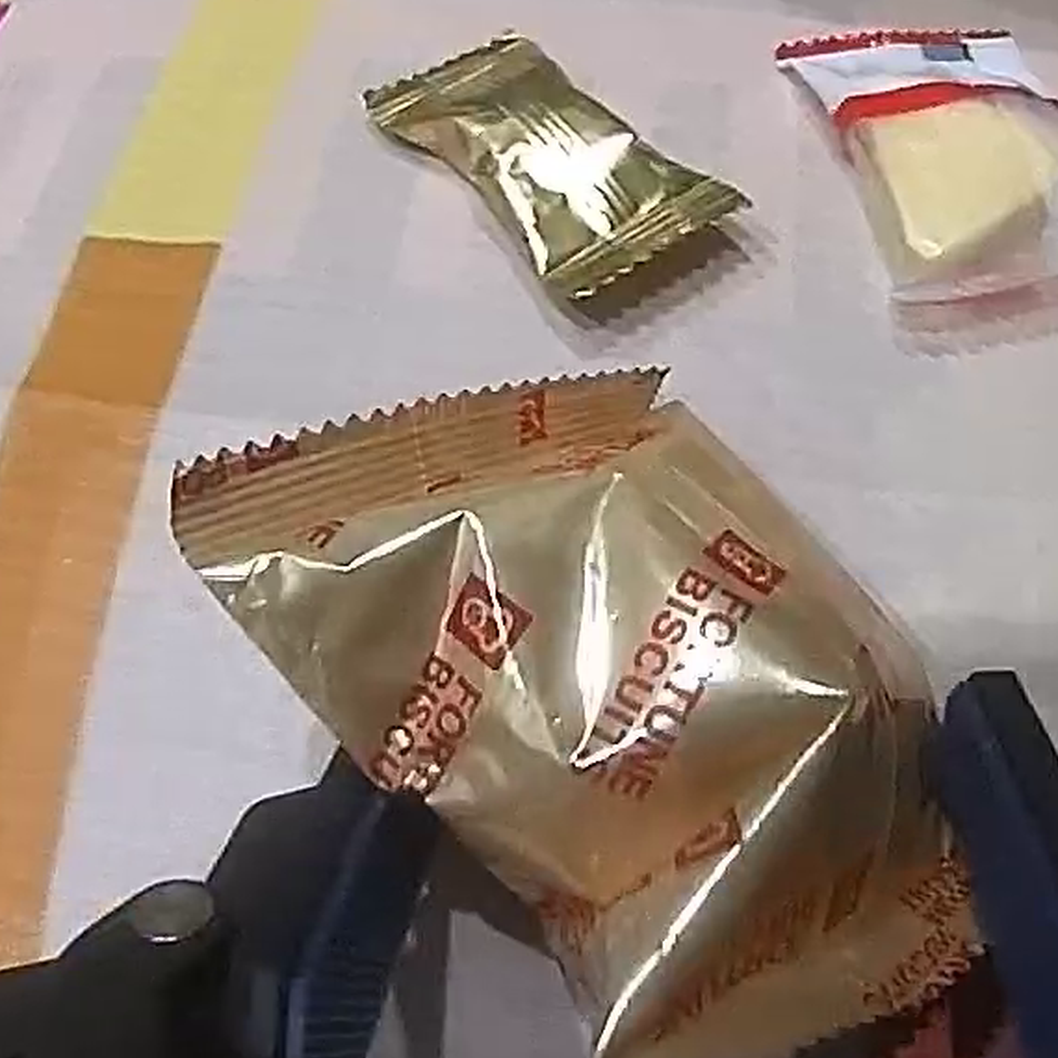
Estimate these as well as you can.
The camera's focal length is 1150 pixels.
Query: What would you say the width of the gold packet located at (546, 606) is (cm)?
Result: My estimate is 4.0 cm.
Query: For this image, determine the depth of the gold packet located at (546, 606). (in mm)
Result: 92 mm from the camera.
